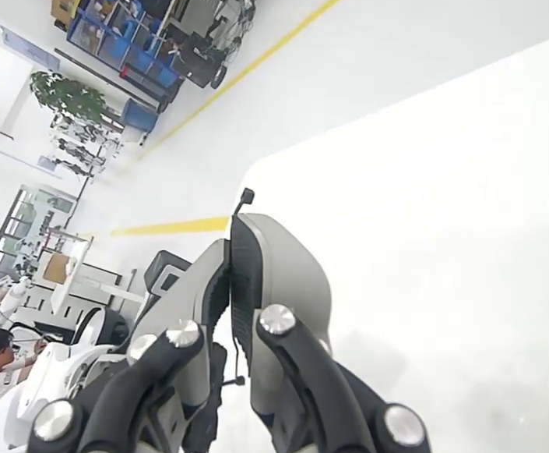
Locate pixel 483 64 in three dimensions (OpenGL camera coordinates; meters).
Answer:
(0.669, 0.526, -1.258)

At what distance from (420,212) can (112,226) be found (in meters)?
4.803

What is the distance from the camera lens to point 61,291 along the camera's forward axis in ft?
7.876

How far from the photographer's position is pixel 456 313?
28.6 centimetres

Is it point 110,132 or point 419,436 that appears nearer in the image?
point 419,436

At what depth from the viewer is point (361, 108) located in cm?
165.7

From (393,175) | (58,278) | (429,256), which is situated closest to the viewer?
(429,256)

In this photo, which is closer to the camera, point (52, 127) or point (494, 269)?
point (494, 269)

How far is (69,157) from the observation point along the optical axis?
548.2 cm

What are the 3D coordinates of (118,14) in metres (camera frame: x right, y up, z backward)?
(-1.919, 2.563, -4.055)

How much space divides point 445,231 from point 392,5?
1.869m

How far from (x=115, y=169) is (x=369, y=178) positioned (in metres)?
5.939

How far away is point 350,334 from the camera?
0.348m

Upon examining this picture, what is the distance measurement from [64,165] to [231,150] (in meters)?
4.338

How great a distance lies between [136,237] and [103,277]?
1.888ft

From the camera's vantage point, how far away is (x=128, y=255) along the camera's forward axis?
141.84 inches

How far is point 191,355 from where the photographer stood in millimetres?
79

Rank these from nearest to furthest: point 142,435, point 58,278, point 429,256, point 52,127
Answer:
point 142,435, point 429,256, point 58,278, point 52,127

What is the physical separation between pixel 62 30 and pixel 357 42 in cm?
403.4

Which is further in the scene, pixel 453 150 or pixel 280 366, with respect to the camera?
pixel 453 150

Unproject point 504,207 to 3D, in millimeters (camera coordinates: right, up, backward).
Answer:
(174, 13, -295)

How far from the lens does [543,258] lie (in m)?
0.261

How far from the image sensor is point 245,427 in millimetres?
391
